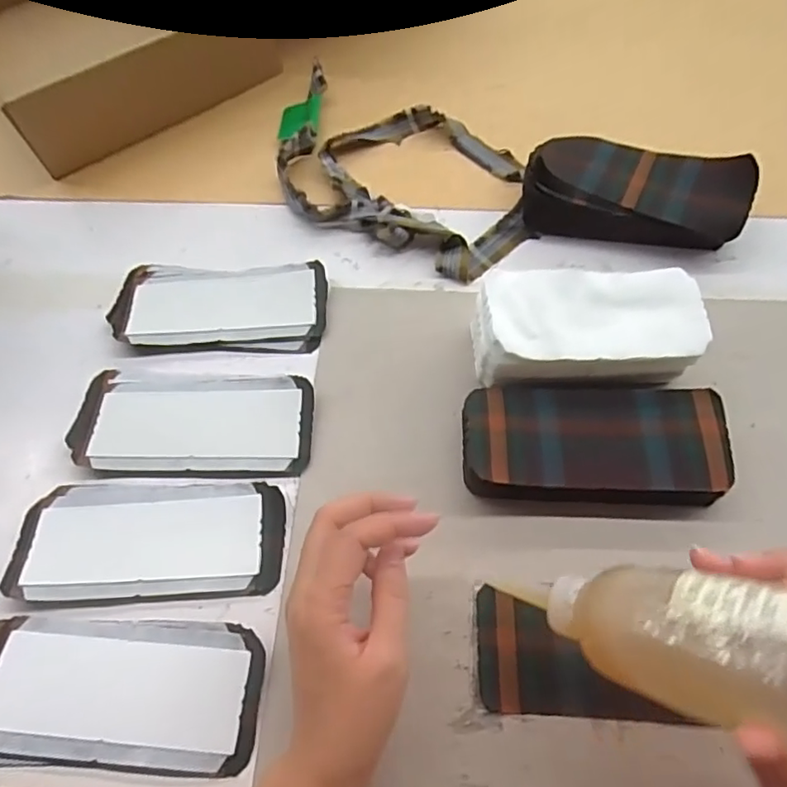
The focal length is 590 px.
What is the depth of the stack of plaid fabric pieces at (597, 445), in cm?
39.4
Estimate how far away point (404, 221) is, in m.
0.527
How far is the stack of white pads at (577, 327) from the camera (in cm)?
42.1
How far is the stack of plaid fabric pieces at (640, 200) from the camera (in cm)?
49.4
